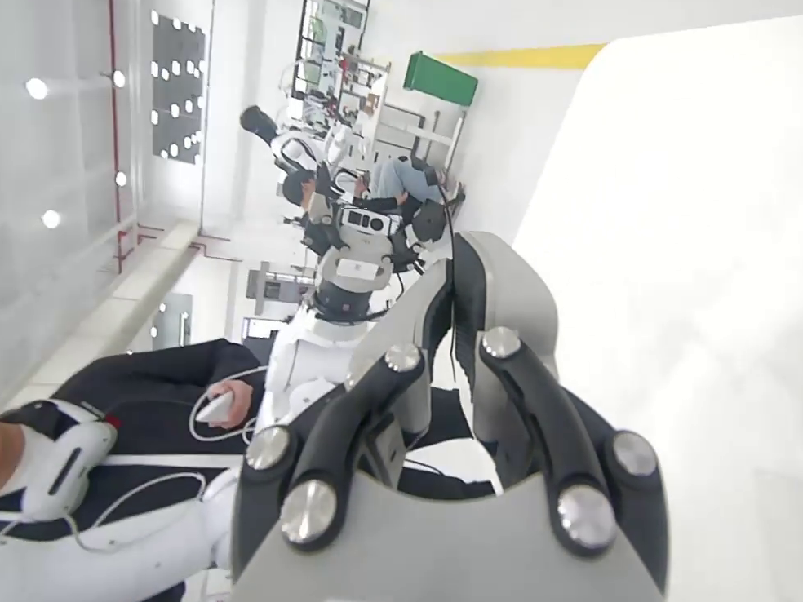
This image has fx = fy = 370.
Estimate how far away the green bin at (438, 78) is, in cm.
248.7
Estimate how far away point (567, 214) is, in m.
0.470
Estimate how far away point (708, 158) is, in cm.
31.1
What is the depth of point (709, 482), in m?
0.270
